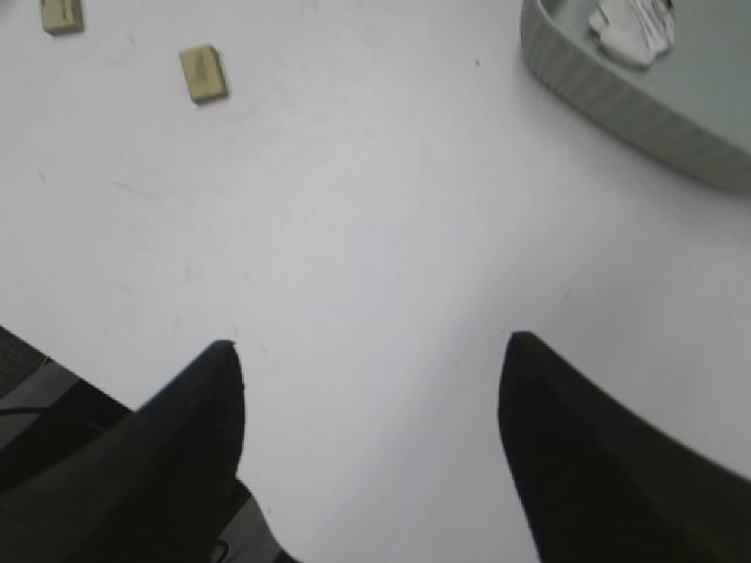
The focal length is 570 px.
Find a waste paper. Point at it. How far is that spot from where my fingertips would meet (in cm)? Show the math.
Where the fingertips would meet: pixel (372, 380), depth ~ 12.1 cm
Waste paper: pixel (635, 31), depth ~ 33.7 cm
Ahead = object depth - fingertip depth = 33.7 - 12.1 = 21.6 cm
Right of the fingertips ~ 15.0 cm
Down from the fingertips ~ -15.8 cm
Straight-line distance = sqrt(ahead**2 + right**2 + down**2) = sqrt(21.6**2 + 15.0**2 + (-15.8)**2) = 30.7 cm
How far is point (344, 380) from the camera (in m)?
0.361
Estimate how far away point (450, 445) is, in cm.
35.7
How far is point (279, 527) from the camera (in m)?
0.365
